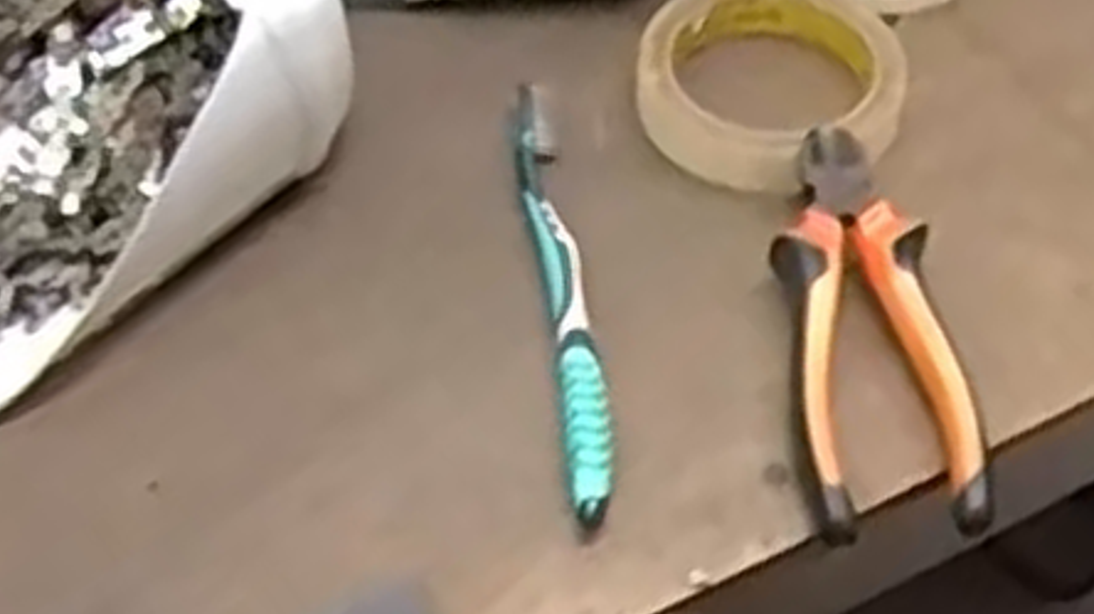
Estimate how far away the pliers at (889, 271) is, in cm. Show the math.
Edges: (802, 143), (853, 537)
Real size across the line of sight ≈ 13.0 cm
Size in pixels = √((853 - 802)² + (537 - 143)²) = 397 px
Focal length ≈ 1760 px
Distance from the camera = focal length · real size / size in pixels = 1760 · 13.0 / 397 = 57.6 cm
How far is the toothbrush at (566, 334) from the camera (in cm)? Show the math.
Edges: (526, 85), (598, 532)
Real size across the line of sight ≈ 15.1 cm
Size in pixels = √((598 - 526)² + (532 - 85)²) = 453 px
Distance from the camera = focal length · real size / size in pixels = 1760 · 15.1 / 453 = 58.7 cm
